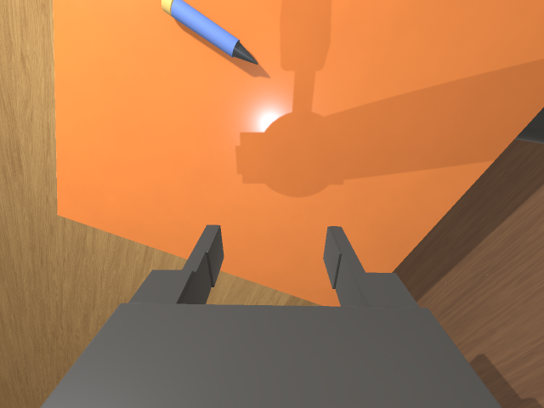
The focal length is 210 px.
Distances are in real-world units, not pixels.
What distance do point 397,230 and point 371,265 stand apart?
70mm

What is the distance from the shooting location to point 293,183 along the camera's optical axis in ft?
0.917

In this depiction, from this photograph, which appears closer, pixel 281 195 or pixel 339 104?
pixel 339 104

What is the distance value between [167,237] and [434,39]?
1.325 ft

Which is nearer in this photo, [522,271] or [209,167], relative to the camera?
[209,167]

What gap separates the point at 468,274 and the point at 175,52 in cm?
55.9

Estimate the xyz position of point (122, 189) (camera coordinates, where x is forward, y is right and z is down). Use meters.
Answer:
(0.291, -0.205, -0.020)

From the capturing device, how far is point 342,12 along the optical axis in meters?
0.203

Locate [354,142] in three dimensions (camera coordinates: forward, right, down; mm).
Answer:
(254, 100, -74)

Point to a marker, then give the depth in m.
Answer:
[206, 29], 0.199 m

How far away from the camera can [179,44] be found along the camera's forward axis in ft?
0.715

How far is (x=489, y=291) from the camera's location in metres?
0.344

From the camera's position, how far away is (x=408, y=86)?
227 millimetres

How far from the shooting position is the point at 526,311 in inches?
11.67

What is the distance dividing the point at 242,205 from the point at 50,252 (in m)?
1.688

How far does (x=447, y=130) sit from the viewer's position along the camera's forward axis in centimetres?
24.5

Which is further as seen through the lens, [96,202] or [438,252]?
[438,252]

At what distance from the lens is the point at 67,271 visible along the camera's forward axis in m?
1.369
